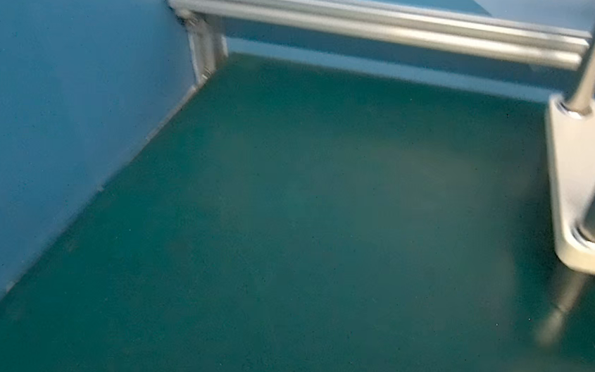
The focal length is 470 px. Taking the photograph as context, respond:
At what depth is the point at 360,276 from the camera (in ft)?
1.184

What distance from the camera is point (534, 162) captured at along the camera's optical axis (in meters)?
0.452

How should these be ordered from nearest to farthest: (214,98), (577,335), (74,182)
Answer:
(577,335) → (74,182) → (214,98)

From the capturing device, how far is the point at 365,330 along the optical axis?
1.073 feet

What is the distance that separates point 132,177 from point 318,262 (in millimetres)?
198

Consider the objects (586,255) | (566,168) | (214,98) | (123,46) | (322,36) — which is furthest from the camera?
(322,36)

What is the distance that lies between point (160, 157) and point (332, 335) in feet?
0.814

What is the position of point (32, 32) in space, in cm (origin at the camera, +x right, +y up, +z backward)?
(-20.6, 11.2, -40.0)

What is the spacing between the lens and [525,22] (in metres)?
0.468

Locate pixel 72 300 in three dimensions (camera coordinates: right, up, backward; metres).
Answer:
(-0.159, -0.078, -0.358)

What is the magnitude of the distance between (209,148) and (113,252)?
138mm

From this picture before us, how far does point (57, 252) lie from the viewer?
0.392 m

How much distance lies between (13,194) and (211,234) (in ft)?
0.502

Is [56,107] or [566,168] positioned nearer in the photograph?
[566,168]

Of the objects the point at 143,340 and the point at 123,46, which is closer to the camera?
the point at 143,340

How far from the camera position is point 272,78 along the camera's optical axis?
1.900 ft

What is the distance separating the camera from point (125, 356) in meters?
0.323

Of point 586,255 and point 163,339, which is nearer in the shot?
point 586,255

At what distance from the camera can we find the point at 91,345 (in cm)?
33.0

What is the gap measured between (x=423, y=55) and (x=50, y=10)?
38.1cm

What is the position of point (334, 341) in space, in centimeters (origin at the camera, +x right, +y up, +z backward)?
(2.7, -10.1, -32.2)

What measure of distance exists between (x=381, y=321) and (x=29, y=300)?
0.827 feet

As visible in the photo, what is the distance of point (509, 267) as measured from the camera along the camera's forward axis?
36.0cm
